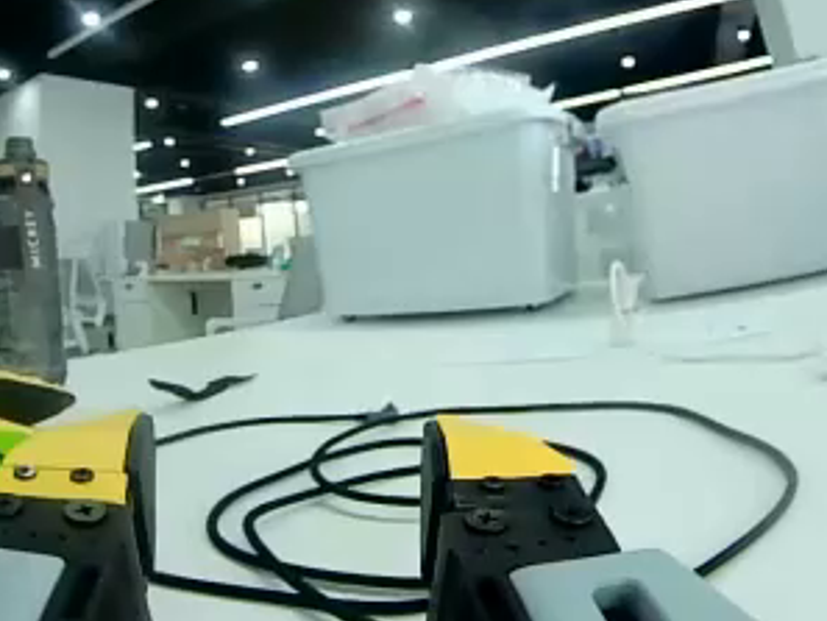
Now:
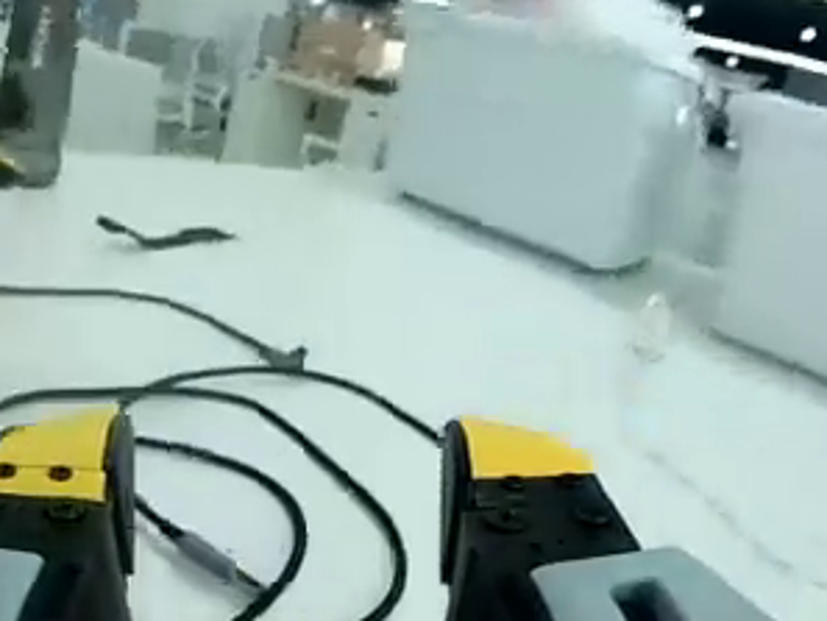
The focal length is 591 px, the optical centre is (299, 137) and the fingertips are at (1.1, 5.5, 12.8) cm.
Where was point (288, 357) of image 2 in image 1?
[383, 412]
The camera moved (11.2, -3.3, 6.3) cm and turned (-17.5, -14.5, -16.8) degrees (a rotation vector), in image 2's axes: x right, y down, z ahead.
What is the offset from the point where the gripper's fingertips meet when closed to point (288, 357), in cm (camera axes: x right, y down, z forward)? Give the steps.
Same point in image 1: (383, 412)
Lens distortion: large, but it has little effect on this depth
Corrected for the turn = (383, 412) rotated by (17.5, 14.5, 16.8) degrees = (471, 257)
Shift in x = 471 - 288 = 183 px
Pixels from centre = 471 - 299 = 172 px
Depth = (focal length · move right - pixels from centre · move ahead) / shift = (591 · 11.2 - 172 · 6.3) / 183 = (6619.2 - 1083.6) / 183 = 5535.6 / 183 = 30.2 cm
Right of the camera ≈ -0.6 cm
Down from the camera ≈ 11.9 cm
From the fingertips = (right, down, depth) - fingertips = (-0.6, 11.9, 30.2) - (1.1, 5.5, 12.8) = (-1.7, 6.4, 17.4) cm
Between the fingers? no
